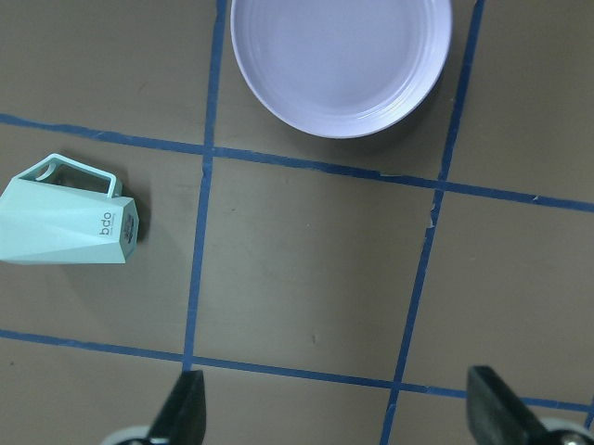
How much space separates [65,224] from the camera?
1.262ft

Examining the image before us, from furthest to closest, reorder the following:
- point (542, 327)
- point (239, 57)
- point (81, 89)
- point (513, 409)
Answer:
point (542, 327) > point (81, 89) > point (239, 57) > point (513, 409)

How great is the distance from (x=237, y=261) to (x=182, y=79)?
194 millimetres

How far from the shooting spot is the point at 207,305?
47.6cm

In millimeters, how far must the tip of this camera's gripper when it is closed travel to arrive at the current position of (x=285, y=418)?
390

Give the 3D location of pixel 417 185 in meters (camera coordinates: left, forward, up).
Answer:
(-0.123, 0.449, 0.040)

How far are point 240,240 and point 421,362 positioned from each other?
0.25m

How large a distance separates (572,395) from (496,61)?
395mm

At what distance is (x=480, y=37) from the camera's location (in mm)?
417

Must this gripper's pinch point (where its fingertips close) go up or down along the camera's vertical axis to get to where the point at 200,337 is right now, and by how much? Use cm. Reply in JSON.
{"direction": "down", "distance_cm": 7.1}

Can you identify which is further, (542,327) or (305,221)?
(542,327)

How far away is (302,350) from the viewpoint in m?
0.49

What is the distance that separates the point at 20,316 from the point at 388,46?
0.48m

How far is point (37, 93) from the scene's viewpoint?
424 millimetres

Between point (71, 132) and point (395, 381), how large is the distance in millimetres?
444

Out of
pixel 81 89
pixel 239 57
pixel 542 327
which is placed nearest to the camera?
pixel 239 57

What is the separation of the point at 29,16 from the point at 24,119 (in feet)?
0.32

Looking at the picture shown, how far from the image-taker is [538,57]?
422mm

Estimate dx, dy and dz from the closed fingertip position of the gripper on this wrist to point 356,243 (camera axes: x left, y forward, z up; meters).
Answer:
(-0.049, 0.302, 0.037)

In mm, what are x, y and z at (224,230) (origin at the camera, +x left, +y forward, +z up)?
(80, 458, -7)

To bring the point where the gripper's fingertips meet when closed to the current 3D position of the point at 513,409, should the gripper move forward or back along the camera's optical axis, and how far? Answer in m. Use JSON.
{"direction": "back", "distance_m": 0.044}

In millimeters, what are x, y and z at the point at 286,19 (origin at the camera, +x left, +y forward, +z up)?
(12, 406, 194)

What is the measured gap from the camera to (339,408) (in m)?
0.51

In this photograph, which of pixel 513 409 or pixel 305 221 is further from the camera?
pixel 305 221

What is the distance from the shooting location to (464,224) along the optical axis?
45.9 cm

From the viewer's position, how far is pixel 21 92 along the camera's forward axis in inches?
16.68
